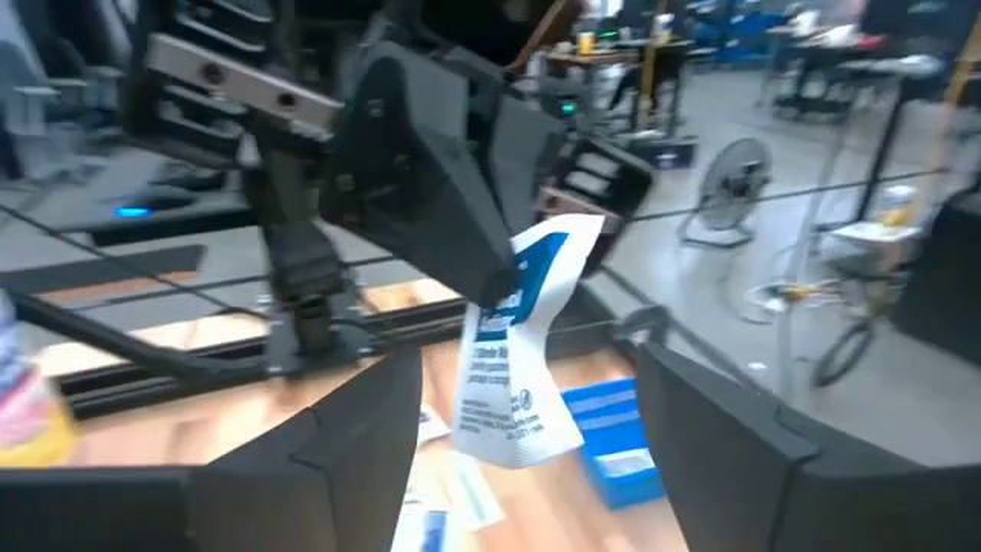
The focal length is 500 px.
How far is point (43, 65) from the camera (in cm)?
426.7
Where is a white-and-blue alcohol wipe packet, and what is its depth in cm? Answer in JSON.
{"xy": [515, 428], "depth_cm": 9.3}
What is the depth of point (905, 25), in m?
2.13
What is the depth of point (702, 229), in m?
3.08
